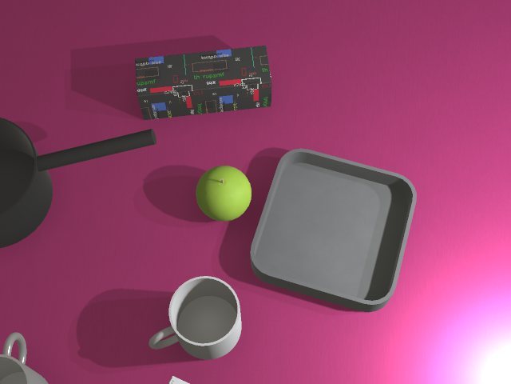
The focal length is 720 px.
So how far away from us is the tray at [334, 230] in this picture?
=> roughly 1.041 metres
How far is the box at [204, 82] from where the picture was taken?
=> roughly 1.068 metres
Is the mug at [11, 367] at less than 0.7 metres from the camera?
=> no
Find the difference in distance from the camera, point [136, 109] versus point [7, 376].
=> roughly 0.176 metres
